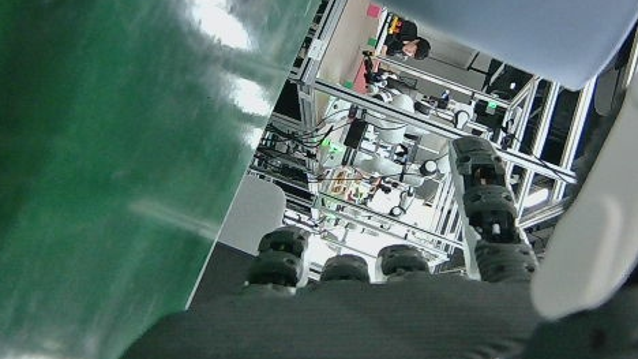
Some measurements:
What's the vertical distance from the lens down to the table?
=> 5.1 centimetres.
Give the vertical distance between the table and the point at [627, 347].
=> 8.7 centimetres.
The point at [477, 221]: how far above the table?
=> 8.7 centimetres.
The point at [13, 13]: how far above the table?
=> 0.0 centimetres.
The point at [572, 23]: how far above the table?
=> 8.5 centimetres.
